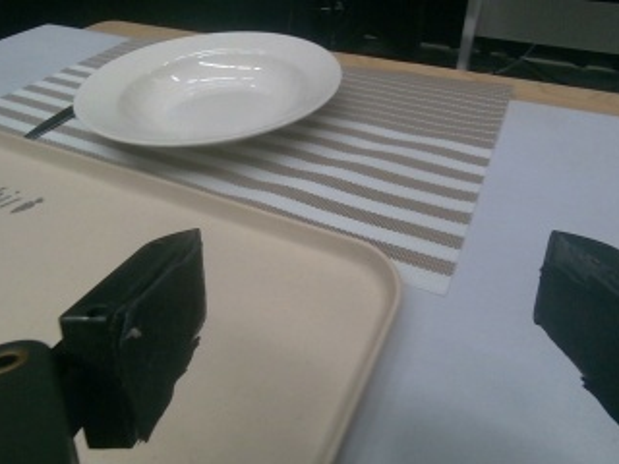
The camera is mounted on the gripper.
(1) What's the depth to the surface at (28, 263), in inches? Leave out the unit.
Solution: 9.8
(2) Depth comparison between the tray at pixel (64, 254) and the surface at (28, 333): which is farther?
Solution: tray at pixel (64, 254)
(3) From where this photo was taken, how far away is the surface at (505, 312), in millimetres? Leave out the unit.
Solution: 207
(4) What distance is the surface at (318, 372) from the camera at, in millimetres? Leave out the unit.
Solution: 188
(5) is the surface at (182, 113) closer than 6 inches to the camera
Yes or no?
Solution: no
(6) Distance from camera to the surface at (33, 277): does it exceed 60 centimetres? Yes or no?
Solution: no
